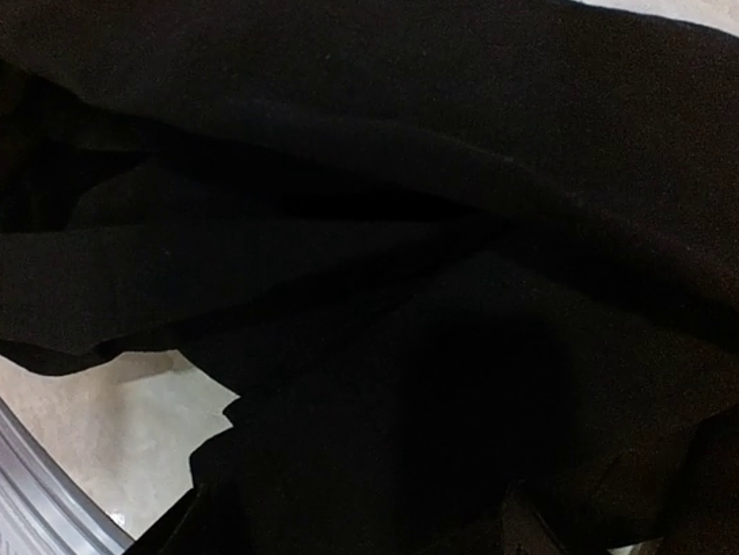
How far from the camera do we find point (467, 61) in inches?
4.48

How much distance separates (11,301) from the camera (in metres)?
0.127

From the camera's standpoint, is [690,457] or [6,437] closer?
[690,457]

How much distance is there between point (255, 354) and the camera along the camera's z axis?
147 mm

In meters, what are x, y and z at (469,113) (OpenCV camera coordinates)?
(0.025, -0.041, 0.110)

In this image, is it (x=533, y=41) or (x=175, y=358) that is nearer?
(x=533, y=41)

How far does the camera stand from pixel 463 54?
11.4 centimetres

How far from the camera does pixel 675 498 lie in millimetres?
116

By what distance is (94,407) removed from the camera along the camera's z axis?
19.7cm

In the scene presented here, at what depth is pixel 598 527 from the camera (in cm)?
12.2

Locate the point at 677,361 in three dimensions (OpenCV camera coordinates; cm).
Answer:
(8.3, 2.3, 10.4)

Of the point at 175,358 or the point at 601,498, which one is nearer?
the point at 601,498

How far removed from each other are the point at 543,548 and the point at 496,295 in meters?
0.068

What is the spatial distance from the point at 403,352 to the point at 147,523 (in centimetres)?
16.4

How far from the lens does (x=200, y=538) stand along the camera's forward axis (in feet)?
0.262

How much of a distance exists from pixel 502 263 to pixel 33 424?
26.8 cm

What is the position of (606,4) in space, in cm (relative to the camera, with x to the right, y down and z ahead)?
(9.1, -10.3, 13.9)

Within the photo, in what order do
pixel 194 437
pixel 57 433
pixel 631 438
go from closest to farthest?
pixel 631 438
pixel 194 437
pixel 57 433

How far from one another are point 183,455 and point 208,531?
107mm

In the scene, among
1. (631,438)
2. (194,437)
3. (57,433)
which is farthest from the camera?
(57,433)

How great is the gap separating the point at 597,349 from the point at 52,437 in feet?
0.877

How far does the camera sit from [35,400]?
213 mm

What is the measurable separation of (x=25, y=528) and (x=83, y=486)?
0.311 feet
